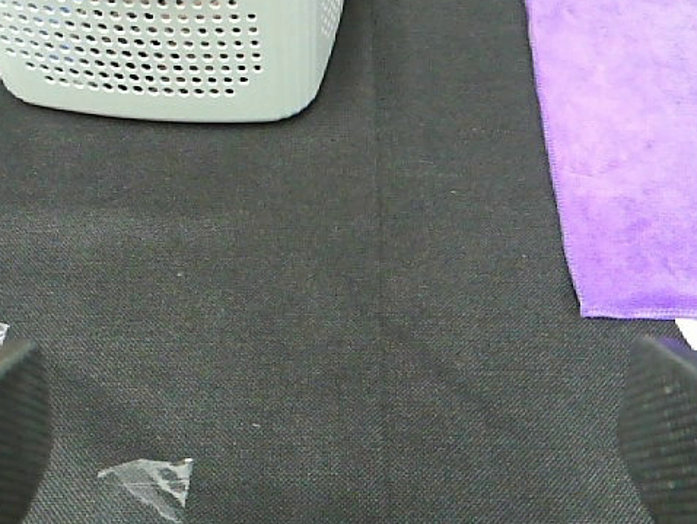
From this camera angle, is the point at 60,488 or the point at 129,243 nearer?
the point at 60,488

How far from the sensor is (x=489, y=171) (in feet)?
1.562

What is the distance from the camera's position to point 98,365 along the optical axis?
0.393 metres

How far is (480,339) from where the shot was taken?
0.404m

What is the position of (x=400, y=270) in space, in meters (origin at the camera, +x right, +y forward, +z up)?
(0.031, 0.430, -0.005)

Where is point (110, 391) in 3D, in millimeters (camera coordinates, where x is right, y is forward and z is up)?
(-125, 385, -68)

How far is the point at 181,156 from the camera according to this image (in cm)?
48.1

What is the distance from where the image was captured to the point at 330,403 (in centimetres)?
38.2

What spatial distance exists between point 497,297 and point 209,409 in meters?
0.173

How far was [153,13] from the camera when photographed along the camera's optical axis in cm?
41.1

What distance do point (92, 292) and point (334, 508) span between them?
185 mm

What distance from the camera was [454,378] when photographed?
1.283 feet

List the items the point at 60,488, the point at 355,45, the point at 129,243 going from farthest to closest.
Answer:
the point at 355,45 > the point at 129,243 > the point at 60,488

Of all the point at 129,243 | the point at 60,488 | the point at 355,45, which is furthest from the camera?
the point at 355,45

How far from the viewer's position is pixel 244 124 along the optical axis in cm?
49.9

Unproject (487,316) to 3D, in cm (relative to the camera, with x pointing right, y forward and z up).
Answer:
(7.9, 41.3, -3.0)

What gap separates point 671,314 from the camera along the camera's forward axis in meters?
0.416

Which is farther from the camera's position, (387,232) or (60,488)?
(387,232)

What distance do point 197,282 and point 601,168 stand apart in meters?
0.272

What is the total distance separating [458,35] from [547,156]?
0.138 meters

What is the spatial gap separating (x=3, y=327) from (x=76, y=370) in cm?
5.3

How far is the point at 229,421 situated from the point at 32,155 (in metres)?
0.239
